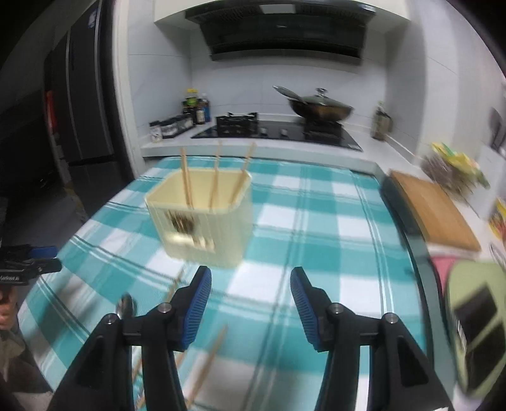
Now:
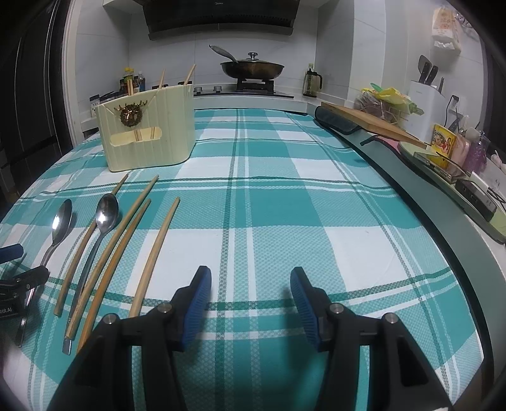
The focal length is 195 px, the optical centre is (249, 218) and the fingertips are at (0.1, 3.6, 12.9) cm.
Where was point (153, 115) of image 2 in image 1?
[206, 231]
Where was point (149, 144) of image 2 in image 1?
[204, 250]
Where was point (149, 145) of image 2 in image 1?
[204, 251]
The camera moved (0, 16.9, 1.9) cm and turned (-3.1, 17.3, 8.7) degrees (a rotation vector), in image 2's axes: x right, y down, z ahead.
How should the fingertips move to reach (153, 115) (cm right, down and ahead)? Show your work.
Match in image 1: (206, 231)
Lens distortion: too large to triangulate
Estimated depth ≈ 22.8 cm
Right of the camera ≈ -14.0 cm
Down from the camera ≈ -15.0 cm
From the fingertips = (right, down, depth) − fingertips = (-14.0, -15.0, 22.8) − (0.1, 3.6, 12.9) = (-14.1, -18.6, 9.9) cm
Is that point where the fingertips would close? no
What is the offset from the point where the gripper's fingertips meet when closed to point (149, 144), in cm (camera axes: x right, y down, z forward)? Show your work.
Match in image 1: (204, 250)
Lens distortion: too large to triangulate
Estimated depth ≈ 25.6 cm
Right of the camera ≈ -15.5 cm
Down from the camera ≈ -11.5 cm
From the fingertips = (right, down, depth) − fingertips = (-15.5, -11.5, 25.6) − (0.1, 3.6, 12.9) = (-15.6, -15.1, 12.7) cm
Is that point where the fingertips would close? no
